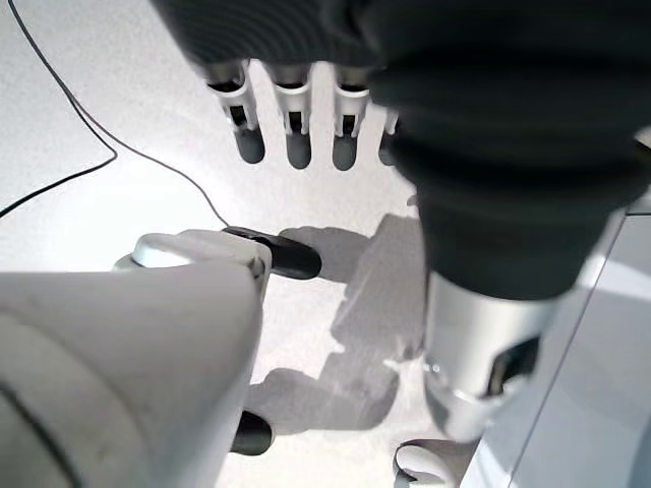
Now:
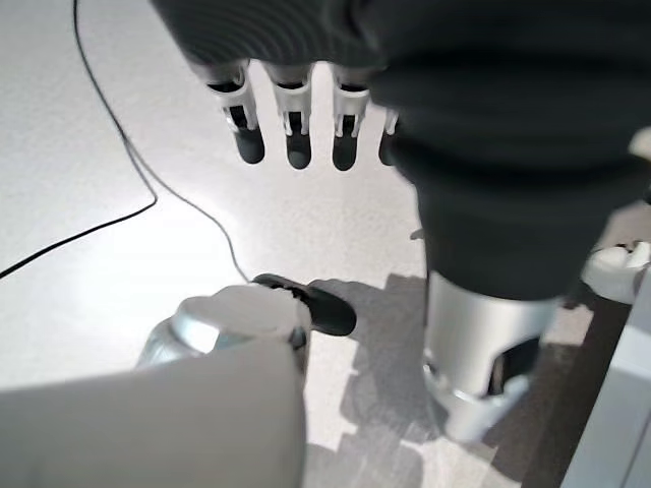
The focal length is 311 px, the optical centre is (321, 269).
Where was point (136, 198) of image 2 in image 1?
[92, 155]
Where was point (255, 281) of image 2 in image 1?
[223, 230]
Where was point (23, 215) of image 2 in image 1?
out of view
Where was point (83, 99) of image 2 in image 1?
[21, 58]
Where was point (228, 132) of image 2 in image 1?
[176, 83]
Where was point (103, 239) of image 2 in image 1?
[63, 203]
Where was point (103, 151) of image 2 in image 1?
[49, 113]
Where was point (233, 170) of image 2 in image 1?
[186, 123]
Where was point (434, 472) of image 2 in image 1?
[399, 389]
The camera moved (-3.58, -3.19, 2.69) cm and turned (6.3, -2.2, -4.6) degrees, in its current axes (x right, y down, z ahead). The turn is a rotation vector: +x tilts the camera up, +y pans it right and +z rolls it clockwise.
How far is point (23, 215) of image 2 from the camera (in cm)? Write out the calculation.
Match in image 1: out of view, so can't triangulate
Estimated depth ≈ 48.4 cm
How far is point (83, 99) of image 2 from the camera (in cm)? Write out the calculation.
Match in image 1: (21, 58)
Lens distortion: small
Corrected for the turn = (21, 58) rotated by (-6.3, 2.2, 4.6) degrees = (76, 90)
Shift in y = 90 - 99 = -9 px, too small to triangulate
Estimated depth ≈ 51.8 cm
